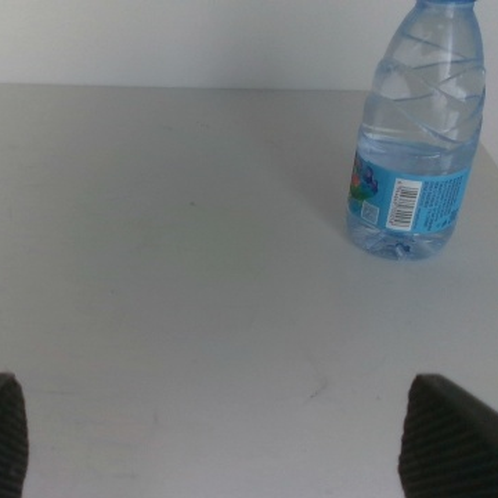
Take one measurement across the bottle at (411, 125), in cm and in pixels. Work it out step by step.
True span ≈ 6.0 cm
Edges: (364, 117), (477, 137)
Span in the image = √((477 − 364)² + (137 − 117)²) = 115 px
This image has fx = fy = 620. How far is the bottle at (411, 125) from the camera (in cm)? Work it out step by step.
Distance from the camera = focal length × true span ÷ span in the image = 620 × 6.0 ÷ 115 = 32.3 cm
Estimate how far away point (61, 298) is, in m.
0.371
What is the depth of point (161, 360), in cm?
33.1
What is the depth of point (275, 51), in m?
0.606
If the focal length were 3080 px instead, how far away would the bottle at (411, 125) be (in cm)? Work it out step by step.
Distance from the camera = focal length × true span ÷ span in the image = 3080 × 6.0 ÷ 115 = 160.7 cm
